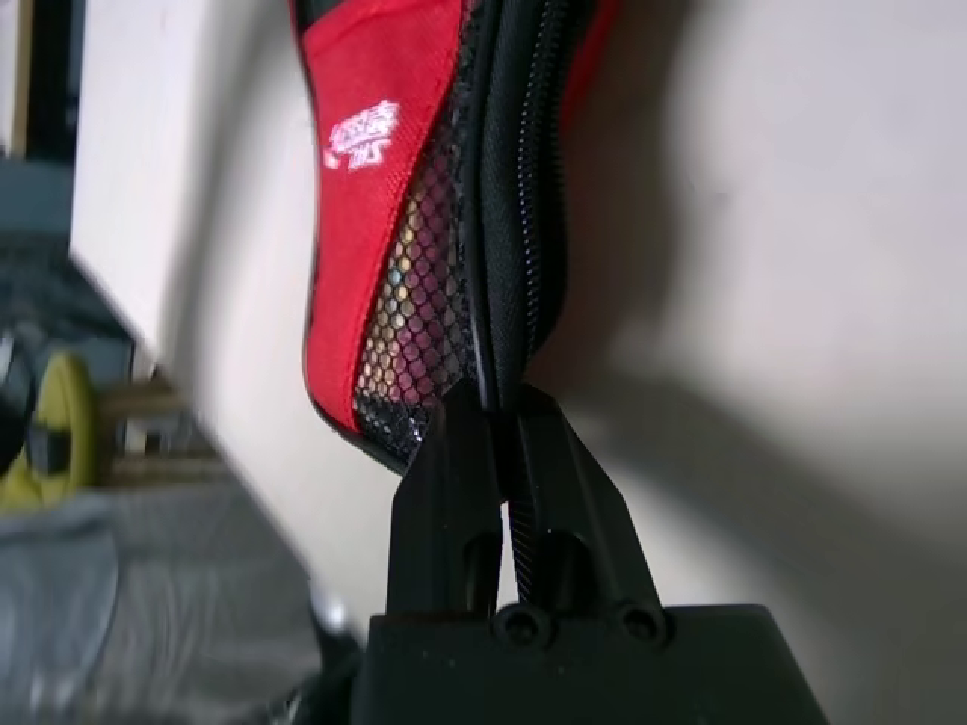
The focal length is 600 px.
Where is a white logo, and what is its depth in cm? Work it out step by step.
Location: (360, 136)
Edge pixels: (348, 169), (373, 106)
Span in pixels = √((373 - 348)² + (169 - 106)²) = 68 px
Actual span ≈ 1.7 cm
Distance from the camera = focal length · actual span / span in pixels = 600 · 1.7 / 68 = 15.0 cm
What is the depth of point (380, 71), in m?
0.15
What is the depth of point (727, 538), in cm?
14.1
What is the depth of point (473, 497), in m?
0.09
